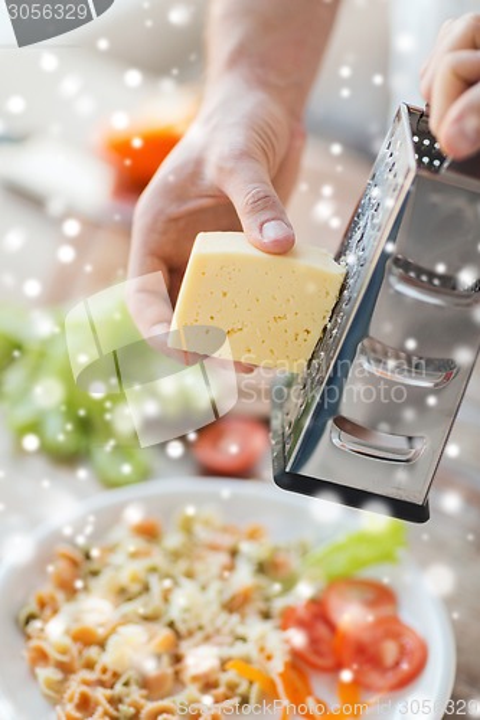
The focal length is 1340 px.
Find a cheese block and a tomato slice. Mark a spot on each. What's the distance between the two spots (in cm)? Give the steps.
Cheese block: at (260, 297), depth: about 68.6 cm
Tomato slice: at (382, 654), depth: about 86.5 cm
Gap in the image plane: about 23.7 cm
Depth gap = 86.5 - 68.6 = 17.9 cm
Total distance = sqrt(gap in the image plane^2 + depth gap^2) = sqrt(23.7^2 + 17.9^2) = 29.7 cm
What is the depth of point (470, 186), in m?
0.612
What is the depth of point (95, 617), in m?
0.889
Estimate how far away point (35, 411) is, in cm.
104.8
